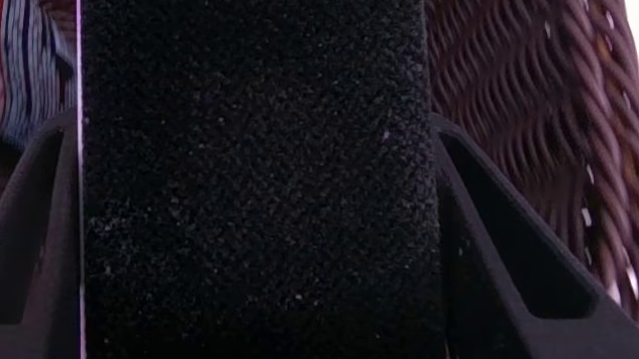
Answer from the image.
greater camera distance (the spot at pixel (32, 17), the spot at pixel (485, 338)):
The spot at pixel (32, 17).
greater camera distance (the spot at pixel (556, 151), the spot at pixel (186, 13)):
The spot at pixel (556, 151).
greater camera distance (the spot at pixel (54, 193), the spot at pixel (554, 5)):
The spot at pixel (554, 5).
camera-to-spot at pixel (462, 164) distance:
5 in.
